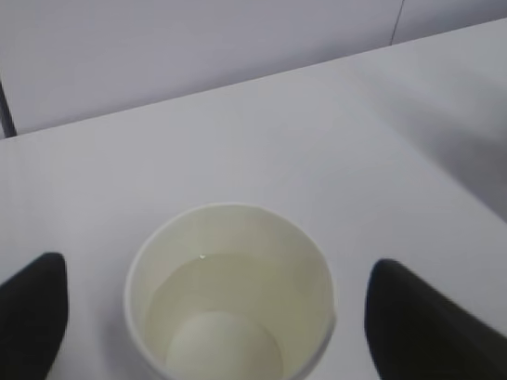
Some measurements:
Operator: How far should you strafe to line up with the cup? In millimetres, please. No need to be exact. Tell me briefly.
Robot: About 6 mm to the right, I think.
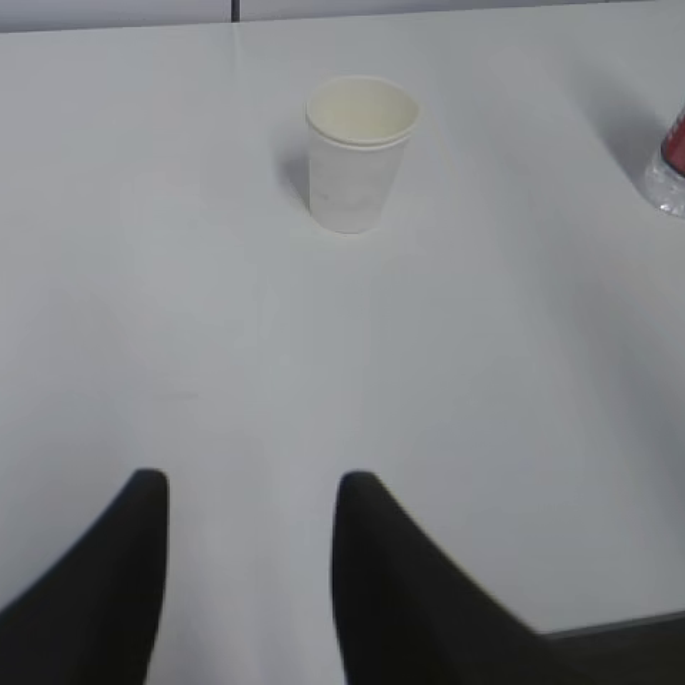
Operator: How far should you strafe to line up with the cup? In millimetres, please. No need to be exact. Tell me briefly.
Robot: About 75 mm to the right, I think.
